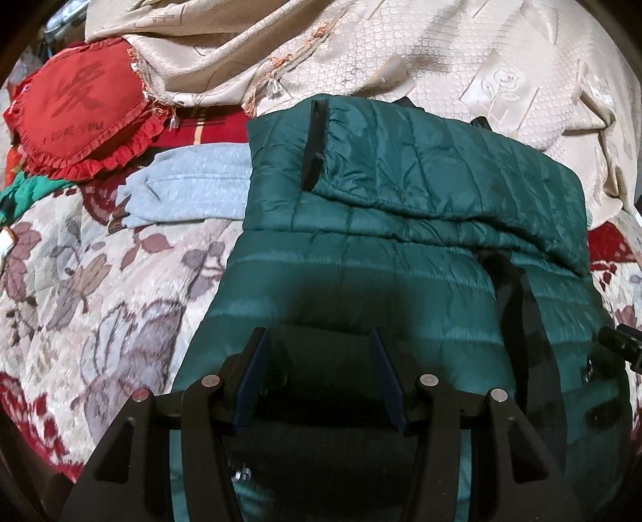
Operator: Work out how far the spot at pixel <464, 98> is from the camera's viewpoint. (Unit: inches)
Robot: 10.8 inches
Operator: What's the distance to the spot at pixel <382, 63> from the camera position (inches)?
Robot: 9.4 inches
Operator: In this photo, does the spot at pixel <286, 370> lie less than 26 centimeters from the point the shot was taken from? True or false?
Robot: true
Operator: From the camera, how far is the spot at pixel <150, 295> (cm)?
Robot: 16.3 centimeters
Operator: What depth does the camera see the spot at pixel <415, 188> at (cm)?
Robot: 18.5 centimeters
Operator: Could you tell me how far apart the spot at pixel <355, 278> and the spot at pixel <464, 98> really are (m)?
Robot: 0.364 meters
